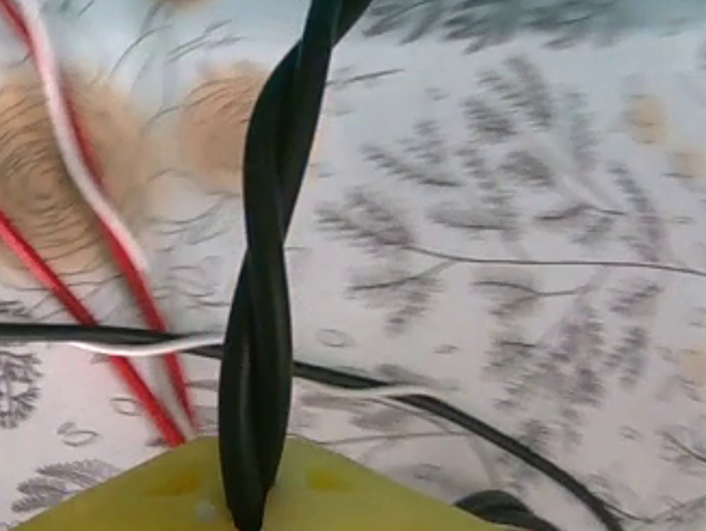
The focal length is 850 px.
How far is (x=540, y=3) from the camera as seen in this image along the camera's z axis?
0.22 meters

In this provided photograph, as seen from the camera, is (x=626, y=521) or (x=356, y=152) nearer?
(x=356, y=152)

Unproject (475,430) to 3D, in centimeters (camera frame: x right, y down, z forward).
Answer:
(2.7, 3.7, 20.2)

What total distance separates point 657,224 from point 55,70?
163 millimetres

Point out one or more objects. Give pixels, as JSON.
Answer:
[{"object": "twisted black cable", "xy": [276, 176]}]

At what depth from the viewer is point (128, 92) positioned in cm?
16.7

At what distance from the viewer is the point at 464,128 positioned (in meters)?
0.21

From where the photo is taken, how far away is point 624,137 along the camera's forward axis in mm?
235

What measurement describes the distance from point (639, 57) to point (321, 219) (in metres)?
0.11

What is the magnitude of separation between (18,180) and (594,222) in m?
0.14

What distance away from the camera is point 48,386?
156 millimetres

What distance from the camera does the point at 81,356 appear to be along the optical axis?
15.9cm

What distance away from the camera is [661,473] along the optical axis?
0.23 metres

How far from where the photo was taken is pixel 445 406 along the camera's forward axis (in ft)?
0.65

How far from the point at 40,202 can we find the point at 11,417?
0.04 meters

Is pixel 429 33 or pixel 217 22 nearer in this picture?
pixel 217 22

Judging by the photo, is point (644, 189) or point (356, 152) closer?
point (356, 152)

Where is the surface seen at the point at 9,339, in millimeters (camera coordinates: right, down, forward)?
(-64, 14, 152)
